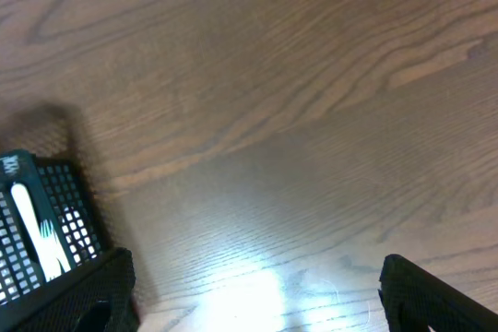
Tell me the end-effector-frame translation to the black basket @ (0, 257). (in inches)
Left 12.9 inches, down 7.7 inches and forward 8.7 inches.
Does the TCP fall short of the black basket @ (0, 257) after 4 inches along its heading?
Yes.
